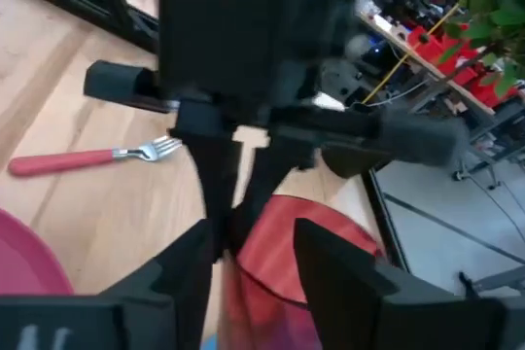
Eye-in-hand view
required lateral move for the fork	left
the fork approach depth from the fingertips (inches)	6.9
